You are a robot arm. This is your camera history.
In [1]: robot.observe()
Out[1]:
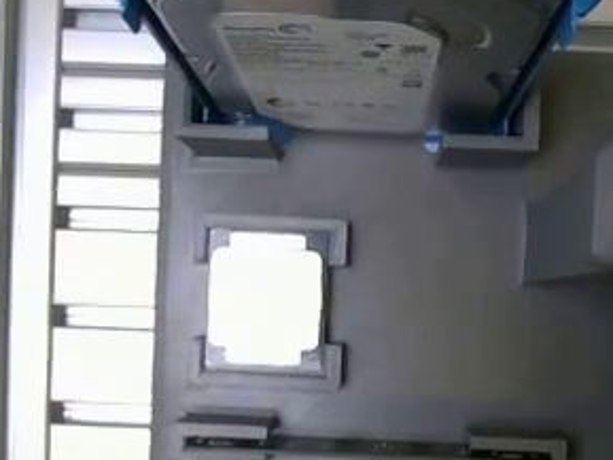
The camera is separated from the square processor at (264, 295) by three hundred sixteen millimetres.
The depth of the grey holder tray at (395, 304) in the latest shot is three hundred twenty-four millimetres.
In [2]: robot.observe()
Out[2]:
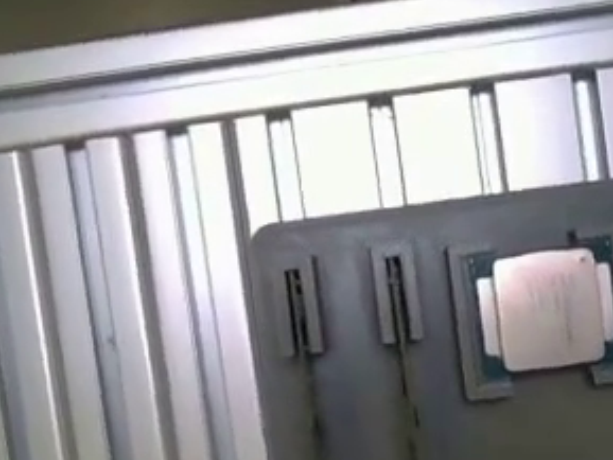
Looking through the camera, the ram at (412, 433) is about three hundred six millimetres away.
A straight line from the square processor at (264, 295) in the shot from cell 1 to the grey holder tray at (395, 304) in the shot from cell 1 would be fifty-one millimetres long.
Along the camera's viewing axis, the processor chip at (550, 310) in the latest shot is two hundred ninety-seven millimetres out.
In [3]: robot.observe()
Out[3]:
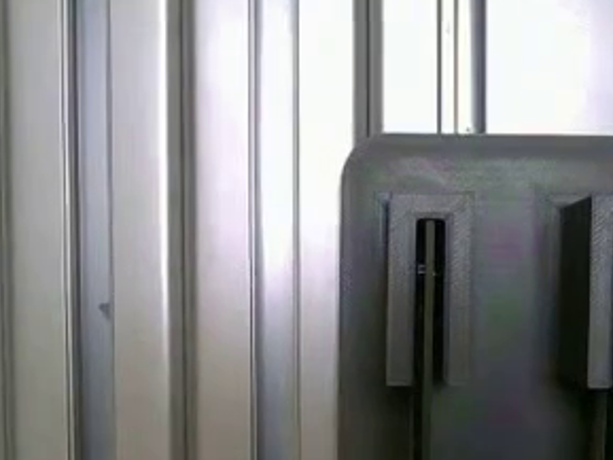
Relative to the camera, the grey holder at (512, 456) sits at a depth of one hundred seventy millimetres.
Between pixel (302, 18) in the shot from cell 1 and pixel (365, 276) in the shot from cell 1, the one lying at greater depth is pixel (365, 276) in the shot from cell 1.
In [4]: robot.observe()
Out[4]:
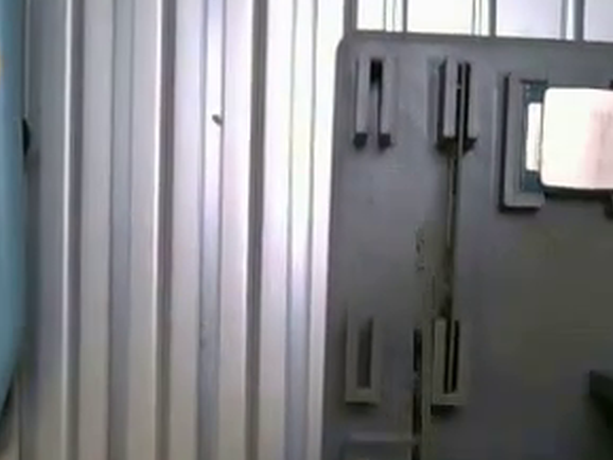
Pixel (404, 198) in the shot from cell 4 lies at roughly three hundred seventy-two millimetres from the camera.
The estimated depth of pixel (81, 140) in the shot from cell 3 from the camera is one hundred eighty-eight millimetres.
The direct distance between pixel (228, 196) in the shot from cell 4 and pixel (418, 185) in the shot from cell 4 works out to eighty-four millimetres.
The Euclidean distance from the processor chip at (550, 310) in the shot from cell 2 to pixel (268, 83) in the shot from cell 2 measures one hundred thirty-six millimetres.
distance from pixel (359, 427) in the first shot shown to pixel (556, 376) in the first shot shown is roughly seventy-nine millimetres
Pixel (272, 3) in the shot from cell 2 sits one thousand one hundred seventy-one millimetres from the camera.
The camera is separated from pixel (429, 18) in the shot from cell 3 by one hundred eighty-six millimetres.
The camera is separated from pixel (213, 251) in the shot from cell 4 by three hundred seventy-six millimetres.
